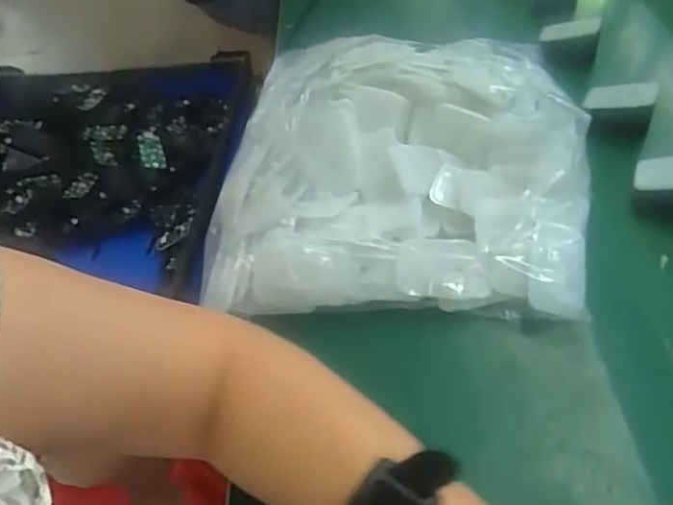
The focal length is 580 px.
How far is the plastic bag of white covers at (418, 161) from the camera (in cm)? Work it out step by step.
Edge pixels: (219, 193), (589, 191)
Actual size ≈ 31.7 cm
Apparent size = √((589 - 219)² + (193 - 191)²) = 370 px
Distance from the camera = focal length × actual size / apparent size = 580 × 31.7 / 370 = 49.7 cm
